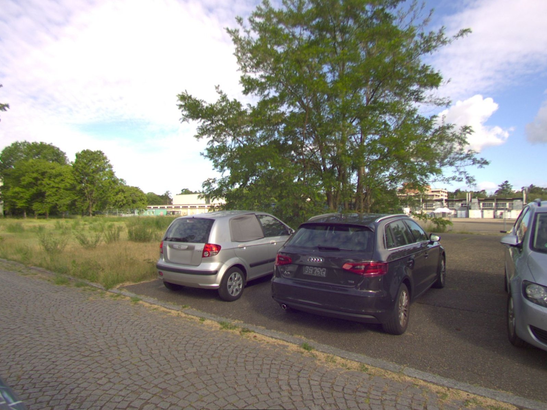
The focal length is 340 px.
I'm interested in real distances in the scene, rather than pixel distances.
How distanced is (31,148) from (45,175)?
855 inches

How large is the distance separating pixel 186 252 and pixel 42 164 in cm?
7200

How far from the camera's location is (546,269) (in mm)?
3648

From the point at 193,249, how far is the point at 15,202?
229 ft

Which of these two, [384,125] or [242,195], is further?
[242,195]

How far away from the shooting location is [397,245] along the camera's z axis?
433cm

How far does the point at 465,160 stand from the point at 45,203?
69609mm

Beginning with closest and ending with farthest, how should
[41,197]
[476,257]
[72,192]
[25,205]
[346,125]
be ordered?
[346,125]
[476,257]
[72,192]
[25,205]
[41,197]

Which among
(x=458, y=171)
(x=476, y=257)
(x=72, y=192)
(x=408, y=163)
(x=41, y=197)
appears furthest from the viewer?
(x=41, y=197)

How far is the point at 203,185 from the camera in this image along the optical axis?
1089 centimetres

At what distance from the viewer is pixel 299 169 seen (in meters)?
10.9

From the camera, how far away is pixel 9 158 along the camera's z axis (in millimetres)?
73793

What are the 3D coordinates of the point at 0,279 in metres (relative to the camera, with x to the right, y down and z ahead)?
(-6.40, 1.71, 7.72)

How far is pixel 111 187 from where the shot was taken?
55.7 meters

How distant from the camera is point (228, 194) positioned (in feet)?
37.1

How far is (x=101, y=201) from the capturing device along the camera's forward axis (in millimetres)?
54102

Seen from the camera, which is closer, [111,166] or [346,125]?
[346,125]

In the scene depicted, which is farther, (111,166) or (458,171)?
(111,166)

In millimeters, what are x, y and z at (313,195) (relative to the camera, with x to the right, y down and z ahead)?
(1064, -254, 9205)

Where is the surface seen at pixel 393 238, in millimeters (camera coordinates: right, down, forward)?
(1545, 426, 4479)

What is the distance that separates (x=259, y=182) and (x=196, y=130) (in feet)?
8.82

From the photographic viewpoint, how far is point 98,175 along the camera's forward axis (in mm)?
53226

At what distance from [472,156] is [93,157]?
54704mm
